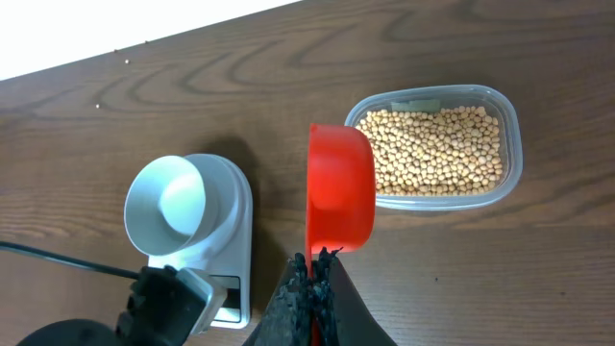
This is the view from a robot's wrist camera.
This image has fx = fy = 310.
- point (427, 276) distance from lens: 13.2 inches.
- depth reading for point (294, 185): 16.1 inches.
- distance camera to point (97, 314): 18.3 inches.
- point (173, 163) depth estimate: 15.1 inches.
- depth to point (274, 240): 15.8 inches.
